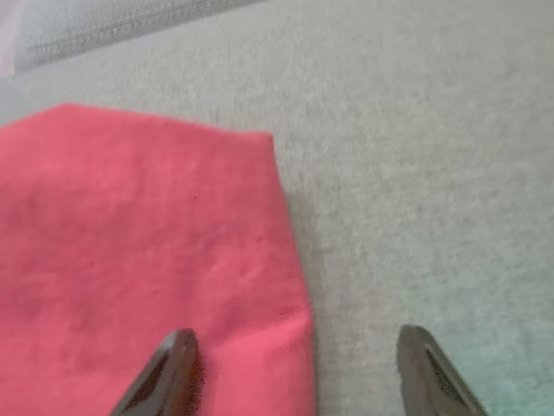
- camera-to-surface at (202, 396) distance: 0.095 m.
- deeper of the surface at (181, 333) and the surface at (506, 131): The surface at (506, 131).
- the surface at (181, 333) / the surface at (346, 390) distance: 0.037 m.
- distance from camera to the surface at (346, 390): 0.101 m.
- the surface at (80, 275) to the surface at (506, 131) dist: 0.125 m.
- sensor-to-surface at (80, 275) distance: 0.112 m.
